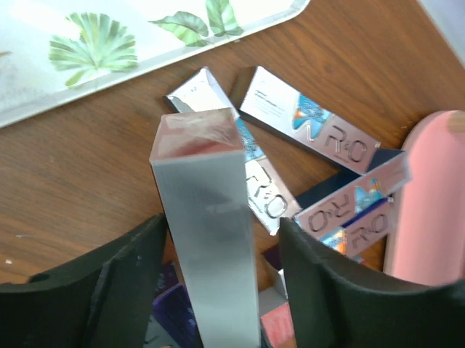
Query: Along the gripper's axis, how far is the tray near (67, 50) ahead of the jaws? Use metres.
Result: 0.159 metres
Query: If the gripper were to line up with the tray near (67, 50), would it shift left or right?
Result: Left
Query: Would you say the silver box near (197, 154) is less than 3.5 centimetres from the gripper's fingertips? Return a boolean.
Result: False
